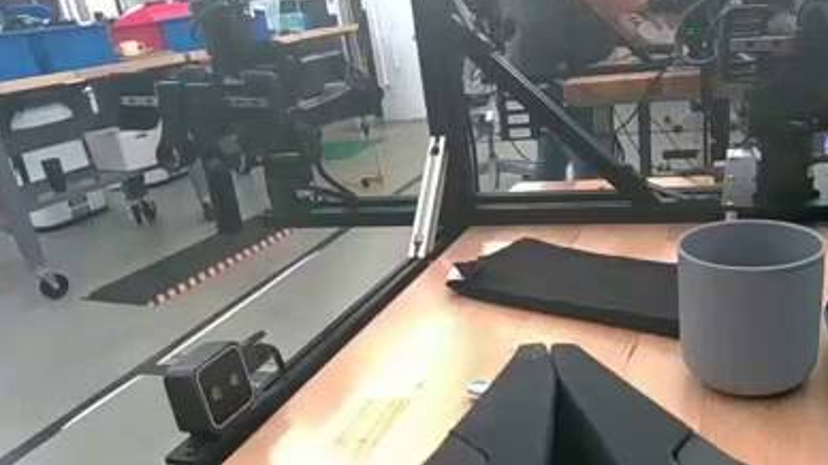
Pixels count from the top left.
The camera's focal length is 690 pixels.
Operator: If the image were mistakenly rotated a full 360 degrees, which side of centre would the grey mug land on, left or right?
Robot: Right.
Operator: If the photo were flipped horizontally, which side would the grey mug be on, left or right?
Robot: Left.
